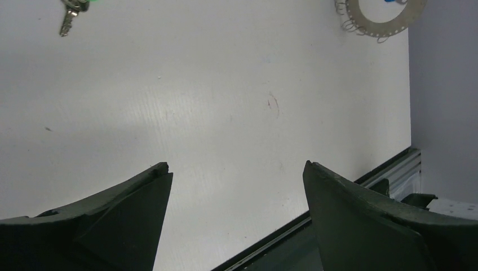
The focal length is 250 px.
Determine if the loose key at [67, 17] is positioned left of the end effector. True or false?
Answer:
true
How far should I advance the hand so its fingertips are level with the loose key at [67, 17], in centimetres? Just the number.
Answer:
18.3
